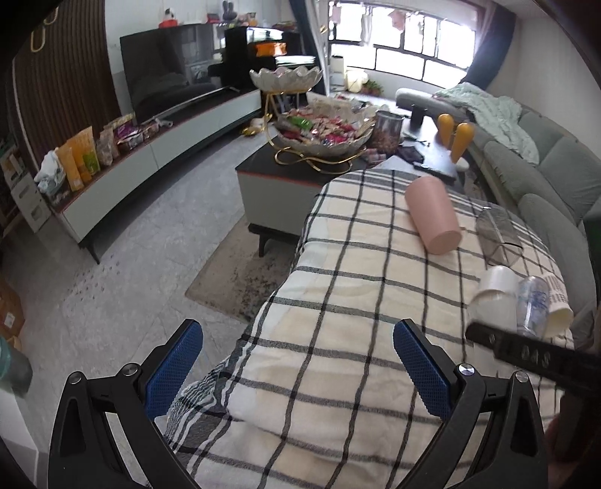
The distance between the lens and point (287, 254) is 926 mm.
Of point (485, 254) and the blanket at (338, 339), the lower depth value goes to the blanket at (338, 339).
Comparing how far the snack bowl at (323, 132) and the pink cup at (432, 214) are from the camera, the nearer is the pink cup.
